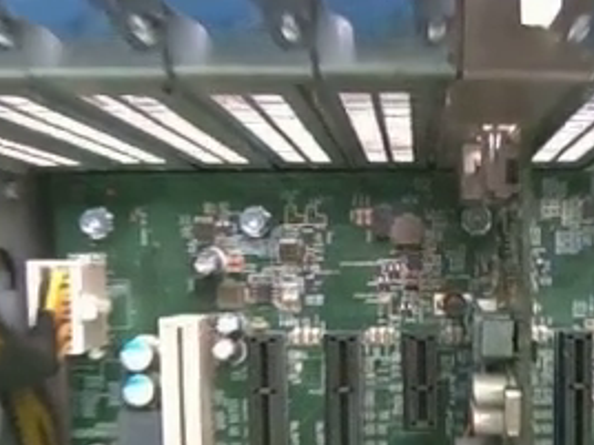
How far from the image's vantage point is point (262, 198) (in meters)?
0.239

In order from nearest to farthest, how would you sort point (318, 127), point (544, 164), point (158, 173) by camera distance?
point (318, 127)
point (544, 164)
point (158, 173)

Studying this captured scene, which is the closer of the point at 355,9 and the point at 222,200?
the point at 355,9

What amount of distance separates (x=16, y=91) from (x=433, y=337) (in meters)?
0.124

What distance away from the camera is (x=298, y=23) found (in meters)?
0.128

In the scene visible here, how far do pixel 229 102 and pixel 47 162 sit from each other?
8.7 cm

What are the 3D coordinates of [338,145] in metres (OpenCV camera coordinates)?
(0.009, -0.017, 0.196)

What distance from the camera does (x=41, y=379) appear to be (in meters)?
0.193

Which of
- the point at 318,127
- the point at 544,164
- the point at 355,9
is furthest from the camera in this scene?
the point at 544,164

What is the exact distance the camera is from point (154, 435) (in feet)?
0.768

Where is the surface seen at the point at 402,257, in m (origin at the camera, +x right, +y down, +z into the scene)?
(0.028, 0.009, 0.233)

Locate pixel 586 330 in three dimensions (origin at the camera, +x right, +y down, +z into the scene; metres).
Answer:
(0.077, 0.028, 0.224)

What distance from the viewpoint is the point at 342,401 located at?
0.756 feet

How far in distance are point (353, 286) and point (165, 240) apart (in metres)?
0.051

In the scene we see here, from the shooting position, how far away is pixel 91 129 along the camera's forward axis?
0.178 meters

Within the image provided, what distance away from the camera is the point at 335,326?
0.769ft

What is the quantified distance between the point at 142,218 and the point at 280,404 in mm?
61

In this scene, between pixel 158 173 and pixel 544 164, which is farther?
pixel 158 173

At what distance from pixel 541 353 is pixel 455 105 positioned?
101 millimetres

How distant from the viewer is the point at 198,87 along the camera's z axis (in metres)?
0.140

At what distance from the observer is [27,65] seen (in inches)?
5.33
